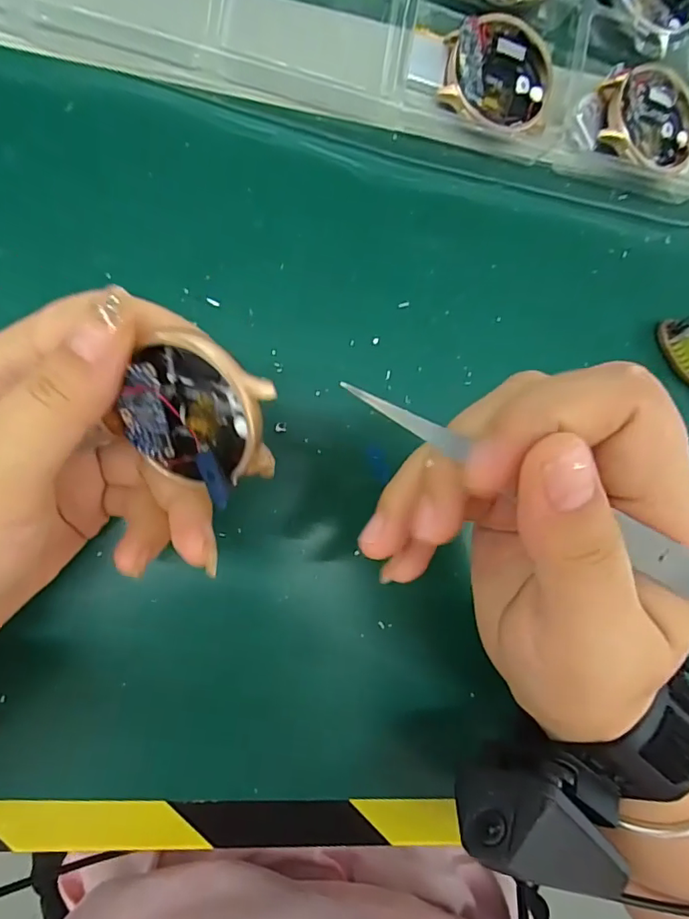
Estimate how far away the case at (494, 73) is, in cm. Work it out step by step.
Edge pixels: (496, 12), (497, 132)
True span ≈ 4.9 cm
Span in pixels = √((497 - 496)² + (132 - 12)²) = 120 px
Focal length ≈ 520 px
Depth = focal length · true span / span in pixels = 520 · 4.9 / 120 = 21.2 cm
